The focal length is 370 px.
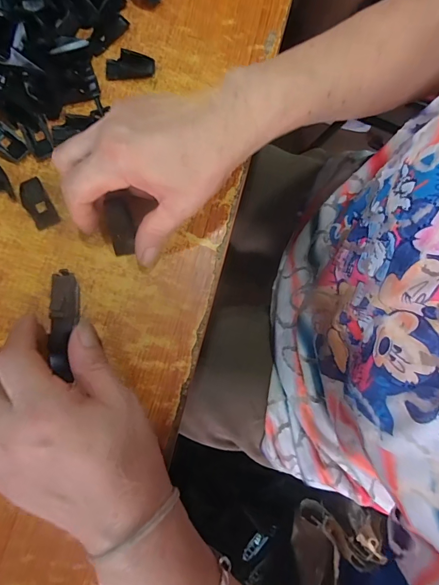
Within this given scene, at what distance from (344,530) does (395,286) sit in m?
0.560

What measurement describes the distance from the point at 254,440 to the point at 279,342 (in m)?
0.111

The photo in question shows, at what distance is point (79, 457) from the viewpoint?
19.7cm

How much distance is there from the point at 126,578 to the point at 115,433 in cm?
7.1

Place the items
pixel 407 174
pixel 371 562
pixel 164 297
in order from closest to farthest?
pixel 407 174 < pixel 164 297 < pixel 371 562

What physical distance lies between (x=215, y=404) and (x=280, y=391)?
7.1 cm

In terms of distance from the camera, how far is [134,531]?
0.654 feet

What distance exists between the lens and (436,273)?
20.0cm

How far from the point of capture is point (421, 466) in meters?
0.211

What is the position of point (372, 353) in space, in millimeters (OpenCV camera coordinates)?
(99, 39, 242)

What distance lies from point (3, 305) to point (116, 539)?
17.9 cm

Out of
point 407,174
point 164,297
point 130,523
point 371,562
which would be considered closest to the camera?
point 130,523

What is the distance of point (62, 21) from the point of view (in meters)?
0.287

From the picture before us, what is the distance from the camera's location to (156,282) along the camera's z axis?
281mm

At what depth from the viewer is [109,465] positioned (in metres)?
0.200

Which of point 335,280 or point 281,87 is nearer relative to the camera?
point 281,87

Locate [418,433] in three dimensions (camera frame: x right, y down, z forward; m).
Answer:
(0.108, 0.076, 0.207)

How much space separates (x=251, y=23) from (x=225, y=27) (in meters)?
0.024

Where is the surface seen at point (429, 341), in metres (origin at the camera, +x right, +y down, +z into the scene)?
(0.116, 0.027, 0.207)

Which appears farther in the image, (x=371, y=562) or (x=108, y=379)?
(x=371, y=562)

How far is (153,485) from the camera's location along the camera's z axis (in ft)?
0.686

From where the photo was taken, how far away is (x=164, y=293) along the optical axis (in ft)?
0.919

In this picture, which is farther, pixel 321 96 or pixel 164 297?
pixel 164 297
